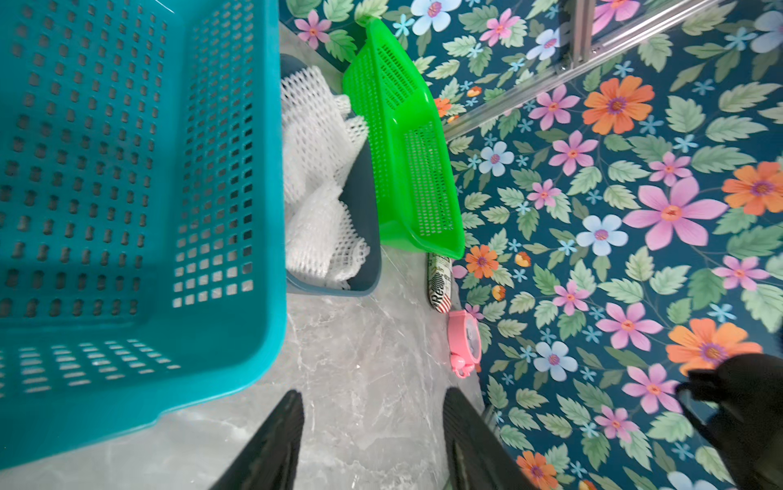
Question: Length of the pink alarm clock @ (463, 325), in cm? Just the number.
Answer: 14.3

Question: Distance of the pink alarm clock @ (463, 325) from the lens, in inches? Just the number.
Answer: 24.2

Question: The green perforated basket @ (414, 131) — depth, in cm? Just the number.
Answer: 64.4

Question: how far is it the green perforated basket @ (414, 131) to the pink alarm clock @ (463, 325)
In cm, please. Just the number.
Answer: 43.4

